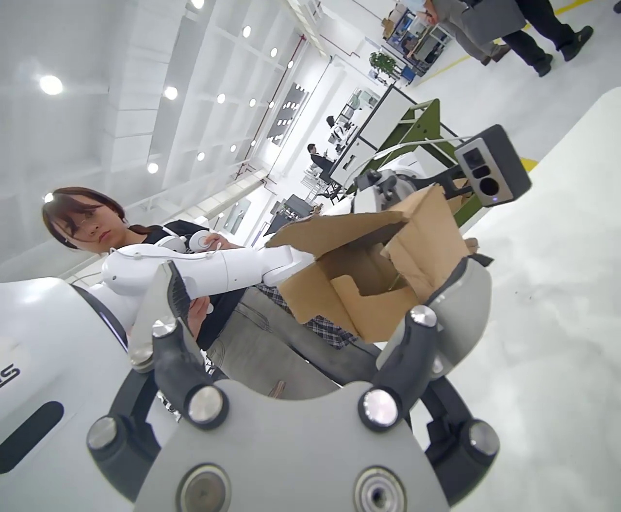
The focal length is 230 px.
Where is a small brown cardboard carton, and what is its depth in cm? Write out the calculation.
Position in the image: (376, 265)
Opposite edges: (283, 296), (466, 246)
Span in pixels = sqrt((466 - 283)**2 + (296 - 246)**2) = 190 px
Physical span ~ 14.2 cm
Distance = focal length * physical span / span in pixels = 230 * 14.2 / 190 = 17.2 cm
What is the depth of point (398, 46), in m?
3.739
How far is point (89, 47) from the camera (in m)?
2.612
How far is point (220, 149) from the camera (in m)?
5.464
